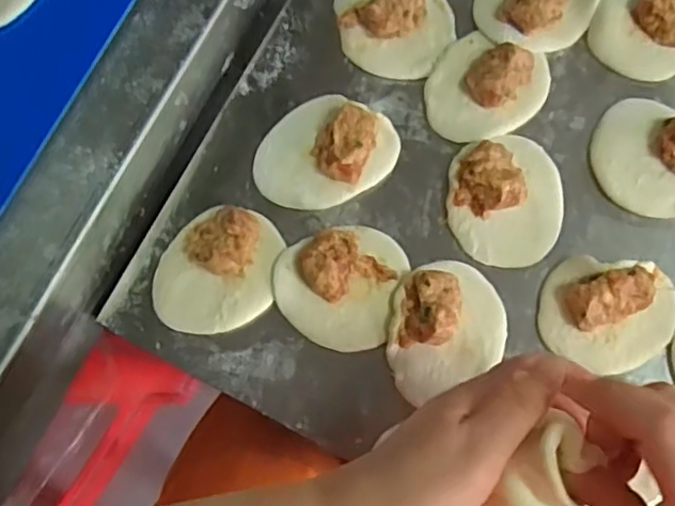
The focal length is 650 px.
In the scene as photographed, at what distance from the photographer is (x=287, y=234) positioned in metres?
0.464

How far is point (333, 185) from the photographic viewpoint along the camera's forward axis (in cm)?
46.6

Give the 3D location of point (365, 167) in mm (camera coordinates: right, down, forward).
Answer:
(21, -63, 470)

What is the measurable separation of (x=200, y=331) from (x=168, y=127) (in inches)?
5.86

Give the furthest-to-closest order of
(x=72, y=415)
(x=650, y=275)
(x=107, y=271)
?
(x=72, y=415) → (x=107, y=271) → (x=650, y=275)

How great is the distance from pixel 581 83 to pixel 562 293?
0.166 meters

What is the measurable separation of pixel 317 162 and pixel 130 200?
0.135 metres

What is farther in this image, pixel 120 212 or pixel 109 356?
pixel 109 356

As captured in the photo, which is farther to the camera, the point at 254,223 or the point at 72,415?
the point at 72,415

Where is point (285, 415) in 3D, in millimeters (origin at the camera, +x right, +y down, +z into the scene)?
(-35, 111, 440)

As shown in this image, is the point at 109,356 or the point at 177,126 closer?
the point at 177,126

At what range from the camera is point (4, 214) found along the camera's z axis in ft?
1.412

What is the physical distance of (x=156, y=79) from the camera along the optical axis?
1.474ft

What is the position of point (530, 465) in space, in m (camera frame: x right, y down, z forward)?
(0.083, 0.091, 0.276)

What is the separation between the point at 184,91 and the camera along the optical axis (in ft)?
1.530

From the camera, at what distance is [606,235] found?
46.2 cm

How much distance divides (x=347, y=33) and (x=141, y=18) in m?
0.150

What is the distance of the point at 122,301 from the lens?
46.6 cm

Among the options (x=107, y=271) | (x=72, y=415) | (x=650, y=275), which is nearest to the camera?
(x=650, y=275)

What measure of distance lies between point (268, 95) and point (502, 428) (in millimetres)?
320

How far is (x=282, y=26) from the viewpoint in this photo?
509 millimetres

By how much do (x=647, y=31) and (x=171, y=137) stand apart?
0.364 metres

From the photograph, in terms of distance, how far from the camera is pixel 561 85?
1.605 feet
